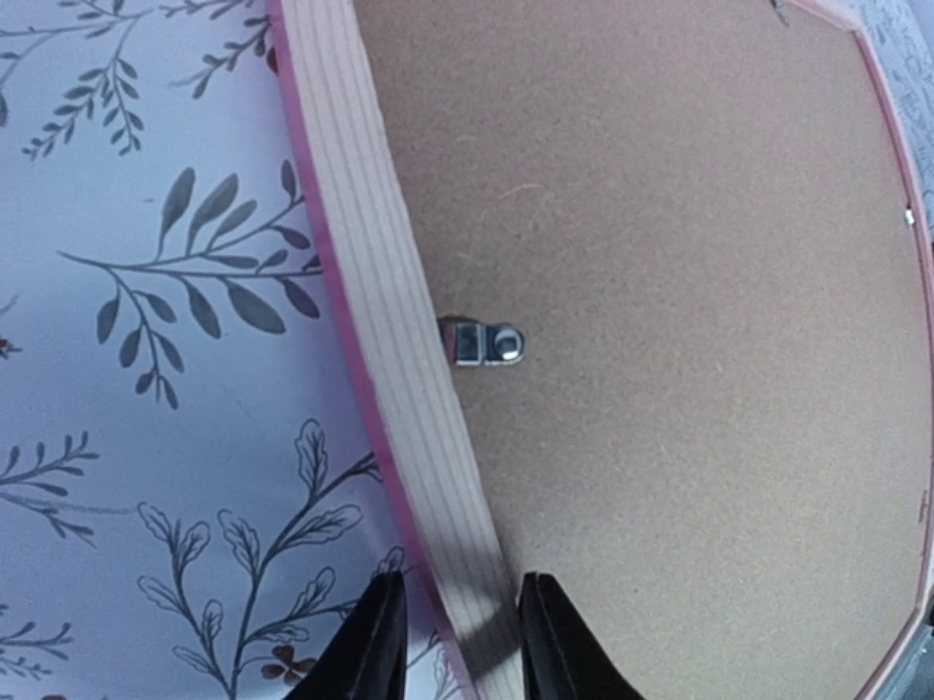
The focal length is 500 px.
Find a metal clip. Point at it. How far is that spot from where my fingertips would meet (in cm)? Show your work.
Where the fingertips would meet: at (464, 594), depth: about 9.4 cm
Metal clip: at (475, 343), depth: about 9.8 cm
Forward = object depth - fingertip depth = 9.8 - 9.4 = 0.4 cm
Right of the fingertips: about 0.2 cm
Down from the fingertips: about -5.2 cm
Distance = sqrt(forward^2 + right^2 + down^2) = sqrt(0.4^2 + 0.2^2 + (-5.2)^2) = 5.2 cm
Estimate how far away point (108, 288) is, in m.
0.08
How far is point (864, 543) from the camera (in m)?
0.17
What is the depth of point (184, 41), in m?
0.09
